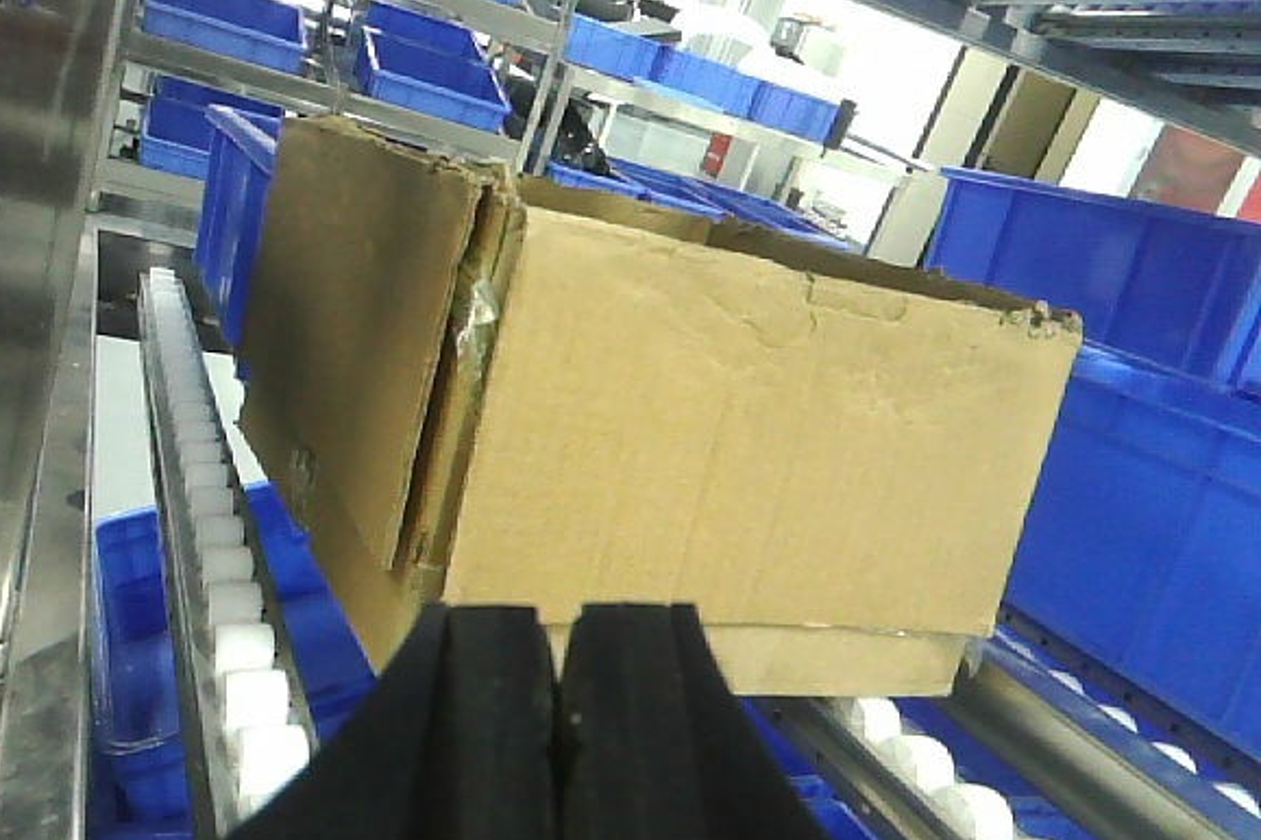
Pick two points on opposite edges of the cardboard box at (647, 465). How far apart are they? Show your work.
Actual span ≈ 43.3 cm
Endpoints: (248, 363), (1011, 559)
Apparent span = √((1011 - 248)² + (559 - 363)²) = 788 px
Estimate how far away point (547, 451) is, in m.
0.399
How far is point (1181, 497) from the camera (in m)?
0.674
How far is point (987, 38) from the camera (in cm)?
101.7
